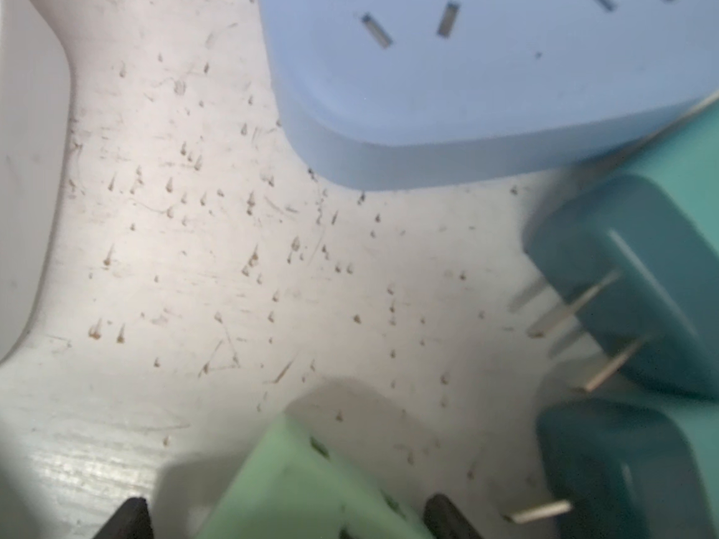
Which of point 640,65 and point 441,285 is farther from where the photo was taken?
point 441,285

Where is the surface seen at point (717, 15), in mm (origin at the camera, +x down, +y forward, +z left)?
(-44, 91, -64)

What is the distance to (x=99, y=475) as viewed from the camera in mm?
92

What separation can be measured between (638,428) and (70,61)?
151 millimetres

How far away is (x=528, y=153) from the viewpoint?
3.78 inches

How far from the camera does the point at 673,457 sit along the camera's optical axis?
8.4cm

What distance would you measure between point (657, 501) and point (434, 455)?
0.130 ft

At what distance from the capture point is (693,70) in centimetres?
8.9

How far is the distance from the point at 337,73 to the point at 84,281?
7.7cm

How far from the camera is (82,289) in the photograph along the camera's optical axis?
3.79 inches

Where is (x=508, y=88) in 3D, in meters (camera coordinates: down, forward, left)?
(-0.031, 0.084, -0.026)

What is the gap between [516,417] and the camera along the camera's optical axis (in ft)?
0.351

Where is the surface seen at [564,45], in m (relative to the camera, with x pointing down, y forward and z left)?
(-0.039, 0.086, -0.036)

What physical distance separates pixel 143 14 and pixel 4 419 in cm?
10.6

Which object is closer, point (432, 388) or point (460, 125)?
point (460, 125)

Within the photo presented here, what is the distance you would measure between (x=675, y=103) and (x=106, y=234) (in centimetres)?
12.3

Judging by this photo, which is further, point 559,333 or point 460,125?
point 559,333

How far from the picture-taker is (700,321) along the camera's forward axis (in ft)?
0.286

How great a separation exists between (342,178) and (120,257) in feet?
0.194

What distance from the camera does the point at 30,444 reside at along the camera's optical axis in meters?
0.090

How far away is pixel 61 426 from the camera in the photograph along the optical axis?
9.2 cm
